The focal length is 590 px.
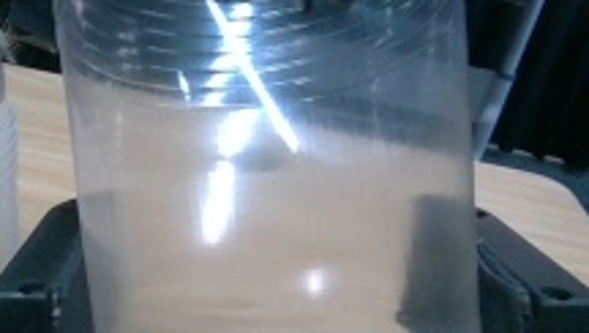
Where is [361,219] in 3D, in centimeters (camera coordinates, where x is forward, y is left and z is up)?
(7.2, -0.8, -0.6)

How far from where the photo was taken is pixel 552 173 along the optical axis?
2.189m

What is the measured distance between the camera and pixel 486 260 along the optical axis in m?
0.084

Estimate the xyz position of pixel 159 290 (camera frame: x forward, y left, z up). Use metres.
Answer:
(0.068, 0.016, -0.015)

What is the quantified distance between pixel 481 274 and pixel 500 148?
232.9cm

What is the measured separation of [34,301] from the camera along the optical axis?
0.211 feet

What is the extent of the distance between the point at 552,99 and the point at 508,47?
64.0cm

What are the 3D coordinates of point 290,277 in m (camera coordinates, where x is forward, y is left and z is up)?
(0.069, 0.001, -0.013)

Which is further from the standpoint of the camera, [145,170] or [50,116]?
[50,116]

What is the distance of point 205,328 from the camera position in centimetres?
6.8

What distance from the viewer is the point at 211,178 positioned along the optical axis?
0.227ft

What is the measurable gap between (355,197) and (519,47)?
1696 mm

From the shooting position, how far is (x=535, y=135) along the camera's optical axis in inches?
89.18

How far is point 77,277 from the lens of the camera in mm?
71

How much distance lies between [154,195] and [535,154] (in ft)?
7.848

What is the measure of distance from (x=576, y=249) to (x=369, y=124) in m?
0.387

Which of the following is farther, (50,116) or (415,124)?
(50,116)

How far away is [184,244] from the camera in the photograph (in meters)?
0.069

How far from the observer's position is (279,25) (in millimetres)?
69
